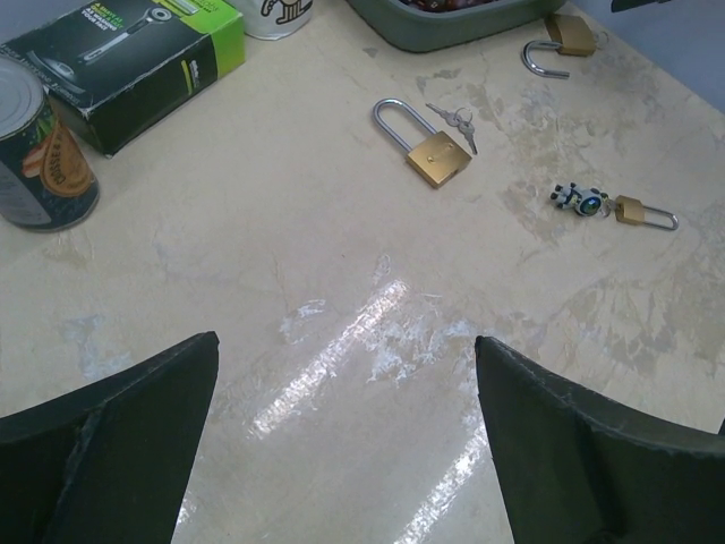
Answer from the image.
| farthest of the spot at 131,116 and the spot at 210,375 | the spot at 131,116 |
| distance from camera to the spot at 435,146 | 18 inches |
| d_depth(the spot at 76,285, the spot at 571,433) | 10 inches |
